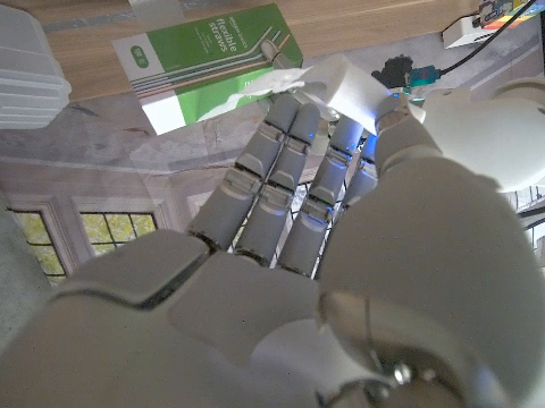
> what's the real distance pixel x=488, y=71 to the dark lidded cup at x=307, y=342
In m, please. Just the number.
not found
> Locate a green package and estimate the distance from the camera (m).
x=215, y=51, 0.304 meters
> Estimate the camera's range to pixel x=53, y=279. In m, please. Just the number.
0.699
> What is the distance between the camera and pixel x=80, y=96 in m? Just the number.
0.624
